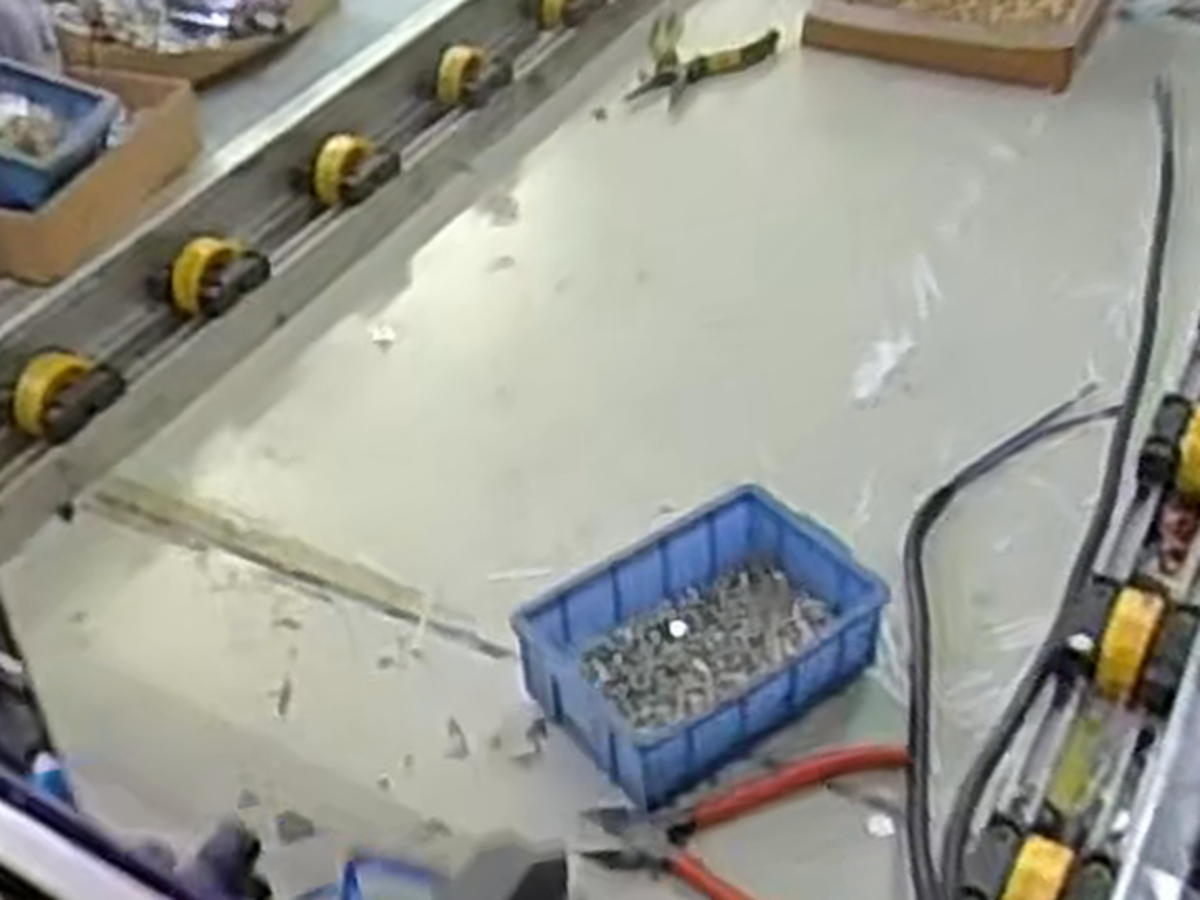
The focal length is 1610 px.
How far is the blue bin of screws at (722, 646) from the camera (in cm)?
74.1
